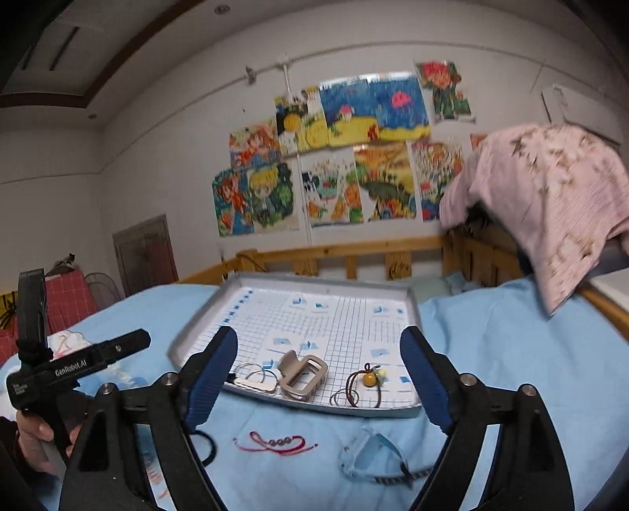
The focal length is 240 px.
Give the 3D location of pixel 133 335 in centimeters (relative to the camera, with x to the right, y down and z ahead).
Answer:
(-15.0, 5.7, 15.1)

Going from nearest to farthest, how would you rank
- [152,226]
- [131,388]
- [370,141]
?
[131,388] → [370,141] → [152,226]

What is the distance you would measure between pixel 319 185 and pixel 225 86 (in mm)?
905

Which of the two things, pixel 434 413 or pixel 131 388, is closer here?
pixel 434 413

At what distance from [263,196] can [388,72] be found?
93.1 cm

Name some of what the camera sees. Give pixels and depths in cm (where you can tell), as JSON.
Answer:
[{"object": "light blue bedspread", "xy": [511, 353], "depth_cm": 21.1}, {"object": "grey tray", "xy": [397, 412], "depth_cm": 20.7}, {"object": "pale blue band", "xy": [369, 458]}, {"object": "orange bead", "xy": [369, 379], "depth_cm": 26.7}, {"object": "red cord bracelet", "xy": [274, 442]}]

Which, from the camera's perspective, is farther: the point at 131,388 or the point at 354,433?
the point at 131,388

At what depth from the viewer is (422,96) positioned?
868mm

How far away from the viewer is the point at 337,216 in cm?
113.0

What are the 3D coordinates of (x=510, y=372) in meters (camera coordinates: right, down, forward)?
(0.219, 0.120, 0.186)

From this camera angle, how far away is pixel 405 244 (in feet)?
3.400

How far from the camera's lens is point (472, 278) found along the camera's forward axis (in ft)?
2.881

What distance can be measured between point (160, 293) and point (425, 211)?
1071 mm

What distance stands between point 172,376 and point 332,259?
3.595 feet

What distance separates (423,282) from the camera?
93.8 centimetres

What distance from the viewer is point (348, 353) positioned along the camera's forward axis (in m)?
0.322

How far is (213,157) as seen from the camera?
1.224 meters

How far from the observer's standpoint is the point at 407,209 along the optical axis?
3.406ft
